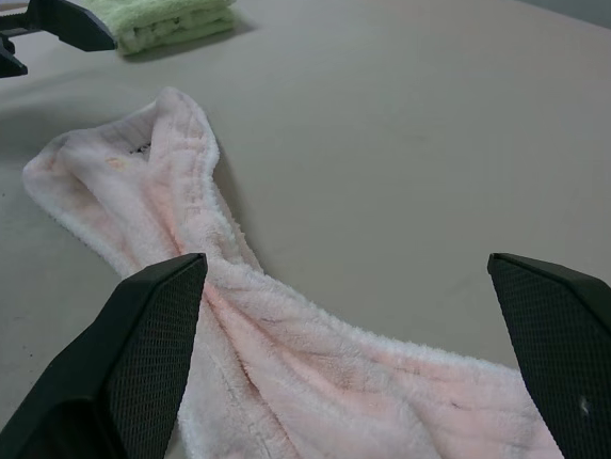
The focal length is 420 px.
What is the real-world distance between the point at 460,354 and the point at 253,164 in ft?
0.62

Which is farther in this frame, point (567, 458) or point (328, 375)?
point (328, 375)

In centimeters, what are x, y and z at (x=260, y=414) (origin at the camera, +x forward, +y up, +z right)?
(18.2, -8.0, -1.9)

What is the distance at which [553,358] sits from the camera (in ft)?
0.26

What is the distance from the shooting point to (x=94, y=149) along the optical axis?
0.31 meters

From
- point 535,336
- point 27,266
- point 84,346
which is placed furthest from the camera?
point 27,266

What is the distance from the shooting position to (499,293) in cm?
9.9

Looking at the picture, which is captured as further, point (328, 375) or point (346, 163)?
point (346, 163)

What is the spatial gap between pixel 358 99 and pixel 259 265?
0.683 ft

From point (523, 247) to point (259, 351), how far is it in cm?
17.2

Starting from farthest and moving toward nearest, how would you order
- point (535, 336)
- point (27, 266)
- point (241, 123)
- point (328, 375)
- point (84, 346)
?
point (241, 123), point (27, 266), point (328, 375), point (535, 336), point (84, 346)

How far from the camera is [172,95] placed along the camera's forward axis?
1.223ft

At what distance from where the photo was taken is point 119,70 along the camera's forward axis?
1.392ft

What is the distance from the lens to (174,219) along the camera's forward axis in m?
0.26

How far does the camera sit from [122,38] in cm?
43.0

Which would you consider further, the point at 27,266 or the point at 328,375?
the point at 27,266

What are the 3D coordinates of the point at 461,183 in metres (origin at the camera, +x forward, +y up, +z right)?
(0.297, 0.033, 0.110)

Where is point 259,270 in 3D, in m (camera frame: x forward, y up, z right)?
(0.237, -0.023, -0.026)

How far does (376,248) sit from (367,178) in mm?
65

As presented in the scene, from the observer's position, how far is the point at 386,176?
0.989ft

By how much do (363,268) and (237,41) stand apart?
1.161 feet

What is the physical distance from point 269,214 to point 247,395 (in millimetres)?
120

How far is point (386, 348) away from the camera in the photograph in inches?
8.05
